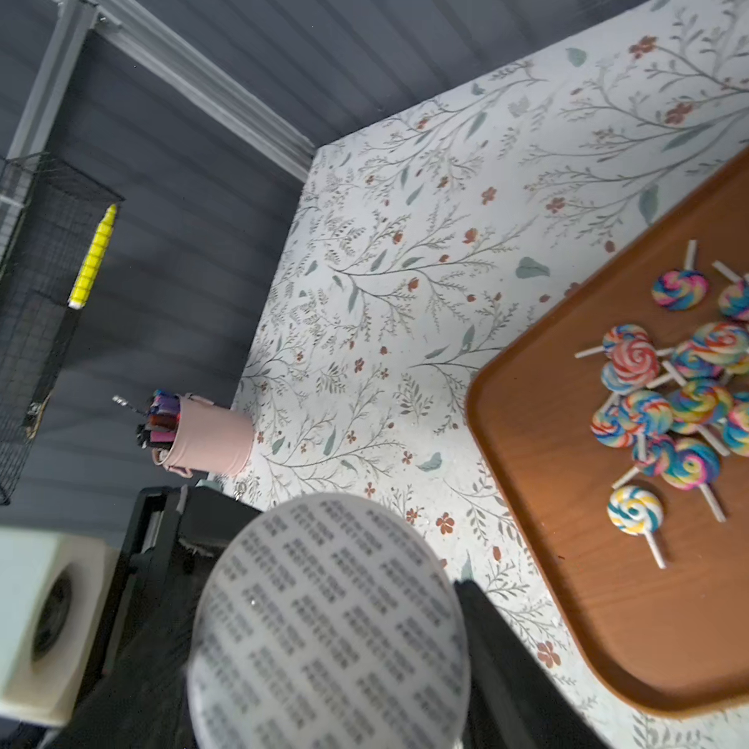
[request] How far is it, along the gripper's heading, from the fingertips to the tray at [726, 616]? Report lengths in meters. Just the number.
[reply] 0.076
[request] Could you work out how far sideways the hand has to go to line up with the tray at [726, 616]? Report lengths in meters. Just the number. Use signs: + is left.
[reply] -0.197
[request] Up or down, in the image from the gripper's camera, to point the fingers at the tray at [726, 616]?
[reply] down
